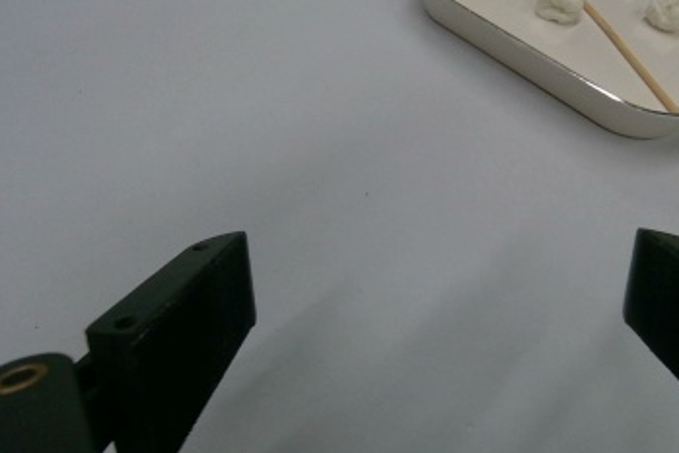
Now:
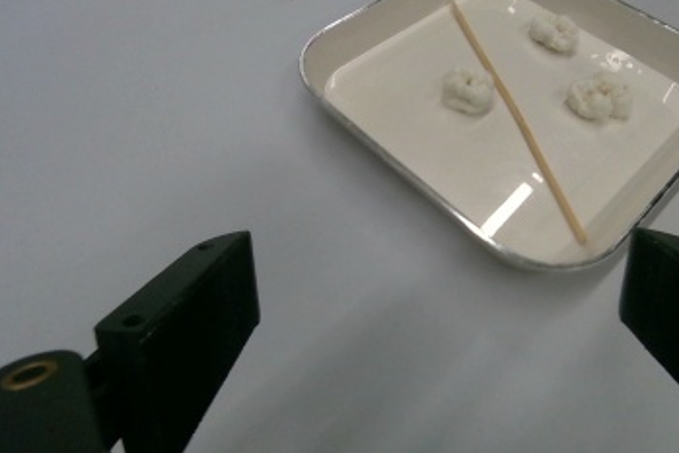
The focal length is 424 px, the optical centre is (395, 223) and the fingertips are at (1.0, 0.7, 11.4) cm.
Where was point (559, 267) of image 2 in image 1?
[665, 114]
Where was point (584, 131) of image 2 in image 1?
[664, 41]
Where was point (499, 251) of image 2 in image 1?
[616, 102]
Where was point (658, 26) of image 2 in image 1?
out of view
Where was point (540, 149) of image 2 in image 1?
[629, 49]
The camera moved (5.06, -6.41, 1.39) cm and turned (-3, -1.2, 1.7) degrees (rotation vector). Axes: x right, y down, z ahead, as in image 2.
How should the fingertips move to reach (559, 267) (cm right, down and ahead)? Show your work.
In image 1: (665, 114)
Lens distortion: small
Corrected for the turn = (665, 114) rotated by (3, 1.2, -1.7) degrees = (678, 80)
Disparity in y = 80 - 267 = -187 px
Pixels from centre = 80 - 223 = -143 px
Depth = (focal length * move down - pixels from centre * move ahead) / disparity = (424 * (-6.41) - (-143) * 1.39) / (-187) = (-2717.84 - (-198.77)) / (-187) = -2519.07 / (-187) = 13.5 cm
Right of the camera = (x - centre x) * depth / focal length = (559 - 395) * 13.5 / 424 = 5.2 cm
Down from the camera = (y - centre y) * depth / focal length = (267 - 223) * 13.5 / 424 = 1.4 cm
Offset = (right, down, depth) - fingertips = (5.2, 1.4, 13.5) - (1.0, 0.7, 11.4) = (4.2, 0.7, 2.1) cm
Would the fingertips close on that exact spot? no
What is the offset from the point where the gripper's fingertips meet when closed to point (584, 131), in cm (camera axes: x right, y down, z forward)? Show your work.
In image 1: (664, 41)
Lens distortion: small
Corrected for the turn = (664, 41) rotated by (3, 1.2, -1.7) degrees = (678, 3)
Disparity in y = 3 - 131 = -128 px
Pixels from centre = 3 - 223 = -220 px
Depth = (focal length * move down - pixels from centre * move ahead) / disparity = (424 * (-6.41) - (-220) * 1.39) / (-128) = (-2717.84 - (-305.8)) / (-128) = -2412.04 / (-128) = 18.8 cm
Right of the camera = (x - centre x) * depth / focal length = (584 - 395) * 18.8 / 424 = 8.4 cm
Down from the camera = (y - centre y) * depth / focal length = (131 - 223) * 18.8 / 424 = -4.1 cm
Offset = (right, down, depth) - fingertips = (8.4, -4.1, 18.8) - (1.0, 0.7, 11.4) = (7.4, -4.8, 7.4) cm
Would the fingertips close on that exact spot? no
